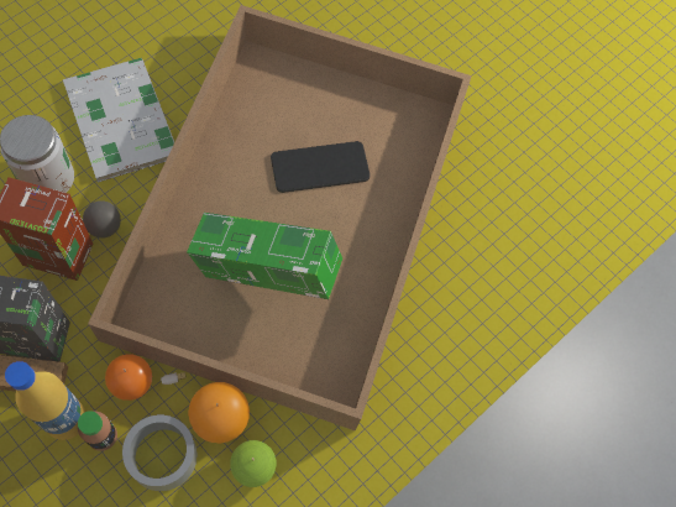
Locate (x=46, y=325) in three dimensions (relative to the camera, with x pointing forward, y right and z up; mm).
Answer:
(1046, -395, -97)

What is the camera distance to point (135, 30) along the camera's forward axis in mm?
1385

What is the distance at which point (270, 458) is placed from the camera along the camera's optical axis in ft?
3.44

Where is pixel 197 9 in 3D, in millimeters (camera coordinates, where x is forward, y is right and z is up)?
(1415, -251, 433)

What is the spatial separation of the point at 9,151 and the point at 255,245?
1.265ft

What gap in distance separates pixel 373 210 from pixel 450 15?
429mm

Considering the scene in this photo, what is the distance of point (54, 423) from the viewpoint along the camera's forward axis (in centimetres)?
99.6

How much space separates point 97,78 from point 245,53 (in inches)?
10.05

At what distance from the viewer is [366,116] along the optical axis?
1.35 meters

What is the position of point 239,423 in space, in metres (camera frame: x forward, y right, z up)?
(1.052, -0.134, -0.230)

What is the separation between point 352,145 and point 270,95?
0.557 feet

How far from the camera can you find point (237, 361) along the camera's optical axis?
1.15 meters

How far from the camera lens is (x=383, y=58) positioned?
1.32 meters

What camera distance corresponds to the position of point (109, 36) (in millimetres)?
1375

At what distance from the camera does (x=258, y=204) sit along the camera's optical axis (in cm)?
125.9

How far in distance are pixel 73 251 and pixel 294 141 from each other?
0.41 metres

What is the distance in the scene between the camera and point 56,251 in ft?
3.58
